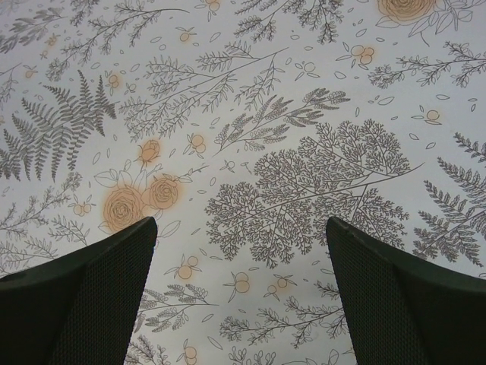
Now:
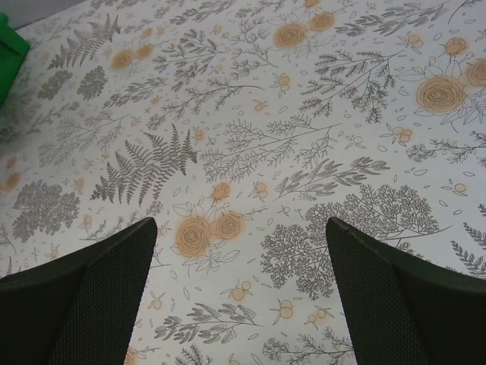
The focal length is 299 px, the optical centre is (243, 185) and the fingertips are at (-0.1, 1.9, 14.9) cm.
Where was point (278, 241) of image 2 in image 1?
[224, 205]
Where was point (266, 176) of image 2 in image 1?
[203, 125]
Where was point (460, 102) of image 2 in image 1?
[431, 5]
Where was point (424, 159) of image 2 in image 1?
[390, 83]
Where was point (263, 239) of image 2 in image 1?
[207, 204]
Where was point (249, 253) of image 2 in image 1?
[192, 223]
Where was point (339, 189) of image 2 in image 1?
[291, 132]
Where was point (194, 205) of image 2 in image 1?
[119, 172]
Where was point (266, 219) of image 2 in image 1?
[207, 179]
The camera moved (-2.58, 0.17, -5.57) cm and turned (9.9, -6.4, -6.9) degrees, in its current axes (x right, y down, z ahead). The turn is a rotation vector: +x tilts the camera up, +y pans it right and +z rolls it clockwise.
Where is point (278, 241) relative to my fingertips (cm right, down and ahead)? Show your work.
In image 1: (224, 205)
Lens distortion: small
Corrected for the turn = (224, 205) rotated by (-9.9, 6.4, 6.9) degrees = (252, 257)
Parallax in x = 252 − 278 = -26 px
Pixels from centre = 252 − 243 = 9 px
Depth = (focal length × move right − pixels from centre × move ahead) ÷ parallax = (299 × (-2.58) − 9 × (-5.57)) ÷ (-26) = (-771.42 − (-50.13)) ÷ (-26) = -721.29 ÷ (-26) = 27.7 cm
Right of the camera = (x − centre x) × depth ÷ focal length = (278 − 243) × 27.7 ÷ 299 = 3.2 cm
Down from the camera = (y − centre y) × depth ÷ focal length = (241 − 185) × 27.7 ÷ 299 = 5.2 cm
Offset = (right, down, depth) − fingertips = (3.2, 5.2, 27.7) − (-0.1, 1.9, 14.9) = (3.3, 3.3, 12.8) cm
Is that point where the fingertips would close? no
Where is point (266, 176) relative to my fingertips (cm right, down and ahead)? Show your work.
In image 1: (203, 125)
Lens distortion: small
Corrected for the turn = (203, 125) rotated by (-9.9, 6.4, 6.9) degrees = (241, 175)
Parallax in x = 241 − 266 = -25 px
Pixels from centre = 241 − 243 = -2 px
Depth = (focal length × move right − pixels from centre × move ahead) ÷ parallax = (299 × (-2.58) − (-2) × (-5.57)) ÷ (-25) = (-771.42 − 11.14) ÷ (-25) = -782.56 ÷ (-25) = 31.3 cm
Right of the camera = (x − centre x) × depth ÷ focal length = (266 − 243) × 31.3 ÷ 299 = 2.4 cm
Down from the camera = (y − centre y) × depth ÷ focal length = (176 − 185) × 31.3 ÷ 299 = -0.9 cm
Offset = (right, down, depth) − fingertips = (2.4, -0.9, 31.3) − (-0.1, 1.9, 14.9) = (2.5, -2.8, 16.4) cm
Is that point where the fingertips would close? no
